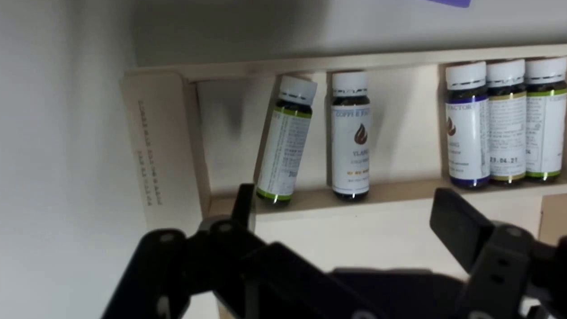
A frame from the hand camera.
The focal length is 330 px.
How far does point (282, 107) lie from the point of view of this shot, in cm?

19.5 cm

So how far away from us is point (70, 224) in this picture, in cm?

22.6 cm

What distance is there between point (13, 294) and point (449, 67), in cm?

33.6 cm

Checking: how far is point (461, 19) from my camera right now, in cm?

21.2 cm

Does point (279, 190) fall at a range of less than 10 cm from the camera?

no

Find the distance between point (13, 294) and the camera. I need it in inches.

9.3 in

